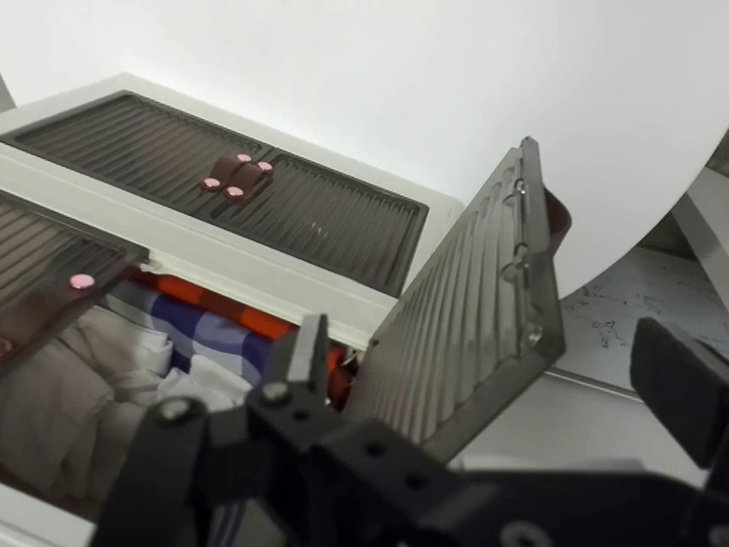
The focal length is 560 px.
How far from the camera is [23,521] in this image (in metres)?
0.25

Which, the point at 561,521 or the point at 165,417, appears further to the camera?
the point at 165,417

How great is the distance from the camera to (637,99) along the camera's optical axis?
1.918 feet

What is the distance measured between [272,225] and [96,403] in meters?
0.21

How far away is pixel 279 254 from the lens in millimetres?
478

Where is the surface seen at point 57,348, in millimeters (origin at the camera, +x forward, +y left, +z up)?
(499, 272, -66)

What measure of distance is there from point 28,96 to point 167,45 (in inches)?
9.55

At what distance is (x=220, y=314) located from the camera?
0.47 meters

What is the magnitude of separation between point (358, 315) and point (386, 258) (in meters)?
0.10

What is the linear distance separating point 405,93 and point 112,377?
0.43 metres

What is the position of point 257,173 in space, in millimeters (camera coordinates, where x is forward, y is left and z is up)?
(574, 110, 103)

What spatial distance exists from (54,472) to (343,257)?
313 millimetres

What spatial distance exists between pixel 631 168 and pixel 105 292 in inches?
21.70

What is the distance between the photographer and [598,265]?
2.281ft

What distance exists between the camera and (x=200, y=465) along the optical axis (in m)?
0.10

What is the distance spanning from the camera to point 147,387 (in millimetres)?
494

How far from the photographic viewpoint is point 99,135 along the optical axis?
57.6cm

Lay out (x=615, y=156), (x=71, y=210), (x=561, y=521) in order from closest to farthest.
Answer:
1. (x=561, y=521)
2. (x=71, y=210)
3. (x=615, y=156)

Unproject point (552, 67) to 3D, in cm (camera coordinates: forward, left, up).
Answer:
(58.9, -20.0, 21.8)

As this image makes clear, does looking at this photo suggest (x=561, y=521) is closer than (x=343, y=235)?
Yes

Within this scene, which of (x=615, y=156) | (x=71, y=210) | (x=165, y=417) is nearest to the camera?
(x=165, y=417)

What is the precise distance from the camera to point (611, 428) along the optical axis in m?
0.89

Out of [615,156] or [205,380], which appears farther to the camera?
[615,156]
